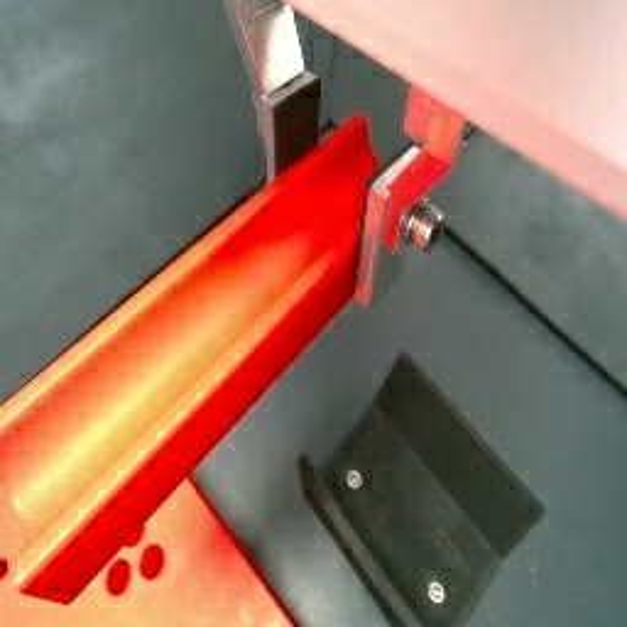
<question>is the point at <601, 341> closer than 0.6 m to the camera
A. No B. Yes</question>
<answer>B</answer>
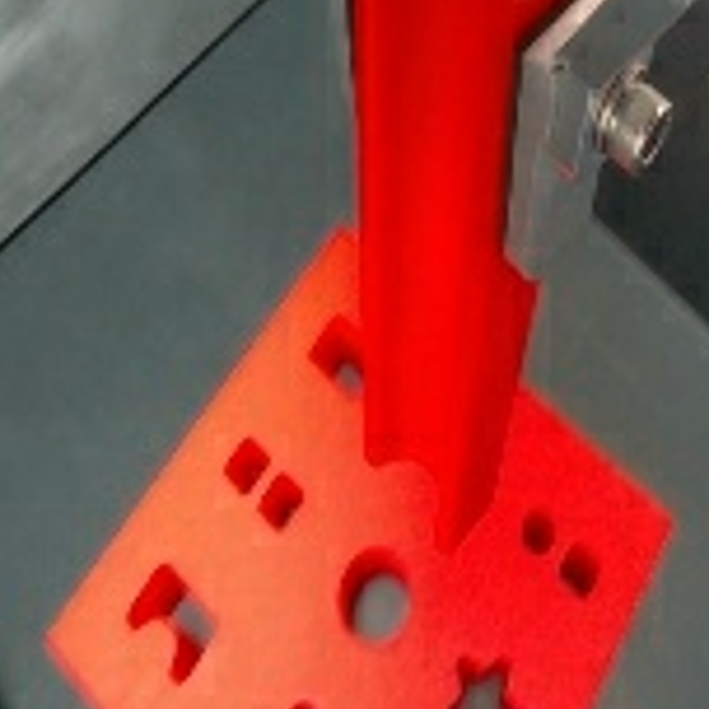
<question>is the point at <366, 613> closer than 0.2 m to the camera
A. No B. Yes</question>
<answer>A</answer>
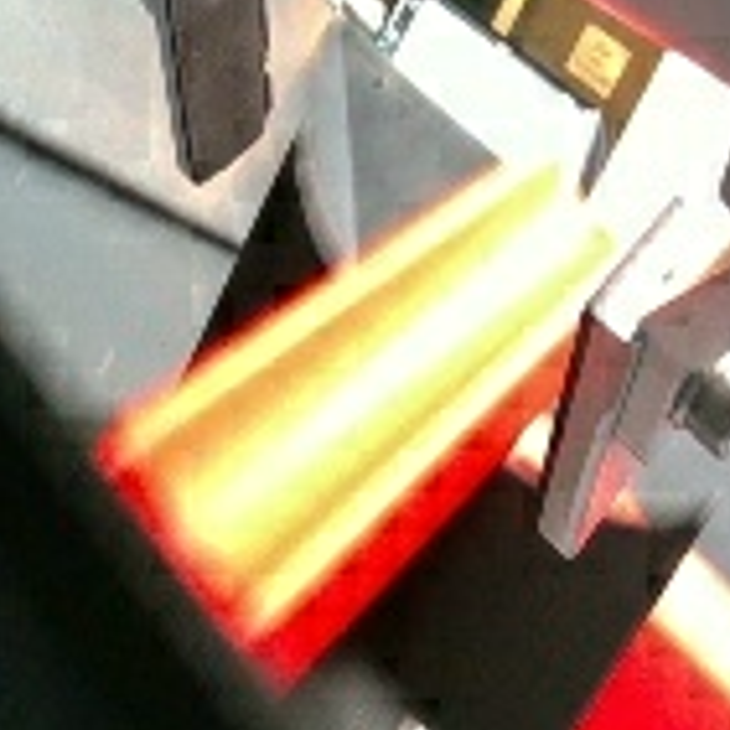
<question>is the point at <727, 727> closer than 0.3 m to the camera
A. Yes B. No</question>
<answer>A</answer>
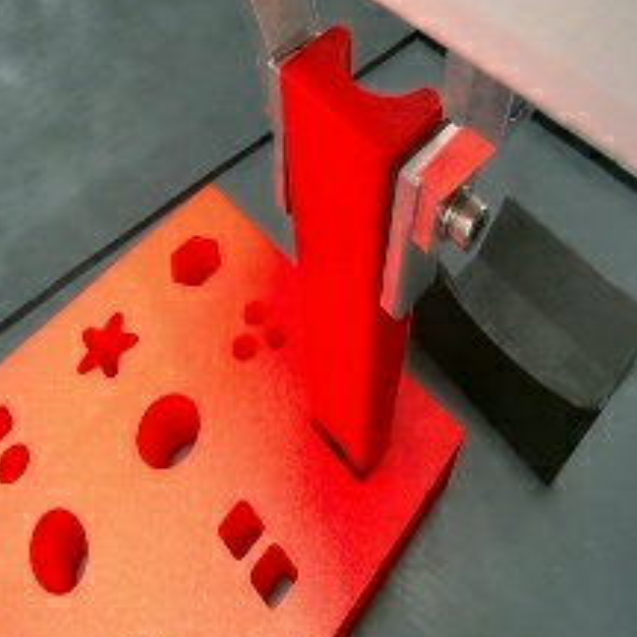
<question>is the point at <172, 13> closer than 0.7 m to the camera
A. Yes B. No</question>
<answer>A</answer>
